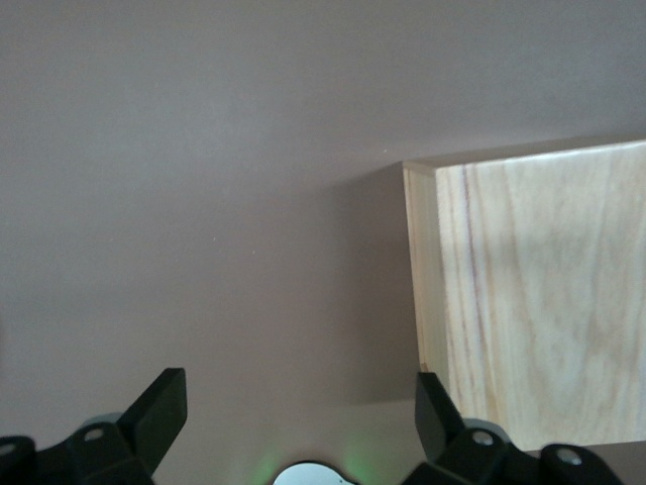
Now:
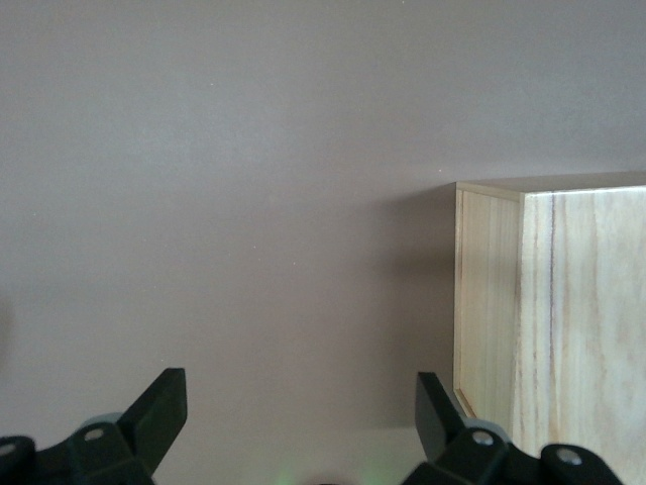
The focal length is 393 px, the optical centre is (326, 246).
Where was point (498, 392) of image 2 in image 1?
[441, 363]
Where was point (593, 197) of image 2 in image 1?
[503, 167]
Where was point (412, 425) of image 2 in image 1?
[383, 400]
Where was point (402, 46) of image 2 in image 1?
[335, 31]
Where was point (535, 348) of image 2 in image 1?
[463, 317]
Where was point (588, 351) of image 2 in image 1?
[516, 317]
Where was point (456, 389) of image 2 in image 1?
[422, 363]
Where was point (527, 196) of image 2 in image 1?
[438, 171]
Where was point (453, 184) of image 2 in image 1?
[399, 163]
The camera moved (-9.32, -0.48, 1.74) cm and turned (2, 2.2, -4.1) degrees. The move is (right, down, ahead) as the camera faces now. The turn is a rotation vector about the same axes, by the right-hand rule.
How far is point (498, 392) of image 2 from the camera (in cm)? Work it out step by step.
Match in image 1: (441, 363)
Lens distortion: small
Without the rotation = (441, 363) rotated by (-2, -2.2, 4.1) degrees = (417, 384)
Parallax in x = 417 − 498 = -81 px
Pixels from centre = 417 − 326 = 91 px
Depth = (focal length × move right − pixels from centre × move ahead) / parallax = (393 × (-9.32) − 91 × 1.74) / (-81) = (-3662.76 − 158.34) / (-81) = -3821.1 / (-81) = 47.2 cm
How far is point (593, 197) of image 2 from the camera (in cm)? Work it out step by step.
Match in image 1: (503, 167)
Lens distortion: small
Without the rotation = (503, 167) rotated by (-2, -2.2, 4.1) degrees = (489, 194)
Parallax in x = 489 − 593 = -104 px
Pixels from centre = 489 − 326 = 163 px
Depth = (focal length × move right − pixels from centre × move ahead) / parallax = (393 × (-9.32) − 163 × 1.74) / (-104) = (-3662.76 − 283.62) / (-104) = -3946.38 / (-104) = 37.9 cm
